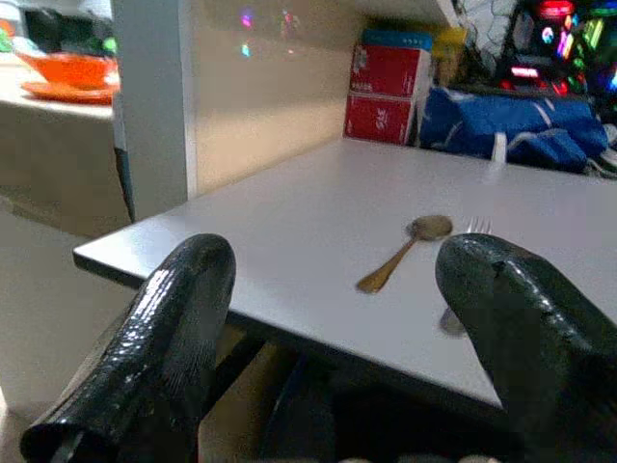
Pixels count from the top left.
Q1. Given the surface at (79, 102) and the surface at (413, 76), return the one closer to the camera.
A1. surface at (79, 102)

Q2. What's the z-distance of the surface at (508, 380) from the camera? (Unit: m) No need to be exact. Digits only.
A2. 0.08

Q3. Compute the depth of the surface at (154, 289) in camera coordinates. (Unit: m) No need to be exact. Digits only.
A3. 0.07

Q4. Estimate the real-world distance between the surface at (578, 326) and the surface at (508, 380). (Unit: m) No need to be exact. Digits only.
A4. 0.02

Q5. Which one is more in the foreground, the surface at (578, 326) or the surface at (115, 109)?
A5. surface at (578, 326)

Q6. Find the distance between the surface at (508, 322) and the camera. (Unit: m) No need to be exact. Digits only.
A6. 0.07

